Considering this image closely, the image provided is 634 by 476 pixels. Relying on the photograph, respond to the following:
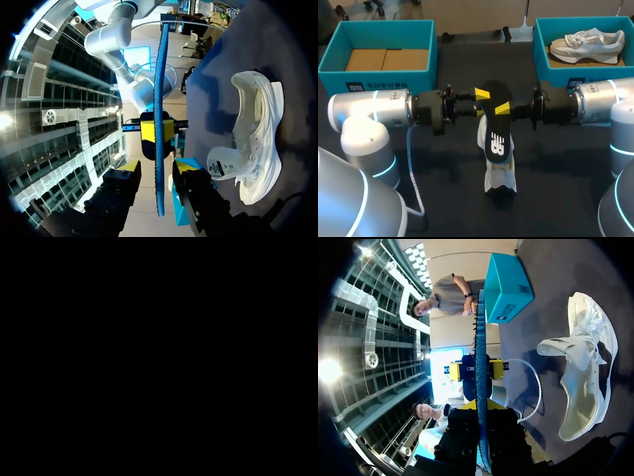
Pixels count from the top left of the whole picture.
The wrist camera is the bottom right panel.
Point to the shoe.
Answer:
(587, 372)

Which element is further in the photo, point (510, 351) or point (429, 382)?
point (429, 382)

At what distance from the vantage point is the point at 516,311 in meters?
0.465

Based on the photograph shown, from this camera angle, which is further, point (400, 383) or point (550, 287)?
point (400, 383)

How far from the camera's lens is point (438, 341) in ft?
6.216

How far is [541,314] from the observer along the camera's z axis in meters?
0.311

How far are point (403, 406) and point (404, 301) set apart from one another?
508.2 cm

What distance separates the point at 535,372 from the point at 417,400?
22.169ft

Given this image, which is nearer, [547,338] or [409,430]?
[547,338]

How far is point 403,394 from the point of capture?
12.556 ft

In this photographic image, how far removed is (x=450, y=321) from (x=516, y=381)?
176.6 centimetres

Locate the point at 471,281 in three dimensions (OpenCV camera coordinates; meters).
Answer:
(-0.130, -0.914, 0.953)

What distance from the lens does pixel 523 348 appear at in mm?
496

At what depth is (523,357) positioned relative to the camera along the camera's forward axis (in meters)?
0.508

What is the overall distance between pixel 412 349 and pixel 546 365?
21.016 ft

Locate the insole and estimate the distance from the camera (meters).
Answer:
[481,363], 0.074 meters

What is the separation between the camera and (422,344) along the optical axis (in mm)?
5400

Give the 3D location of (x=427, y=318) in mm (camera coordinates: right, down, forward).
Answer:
(-3081, -2325, 4900)

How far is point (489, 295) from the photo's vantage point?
667 mm
